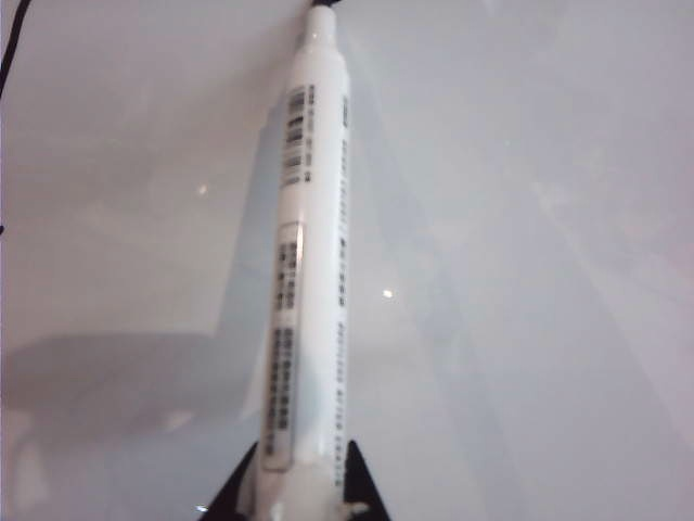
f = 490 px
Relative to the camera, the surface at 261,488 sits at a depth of 82 mm.
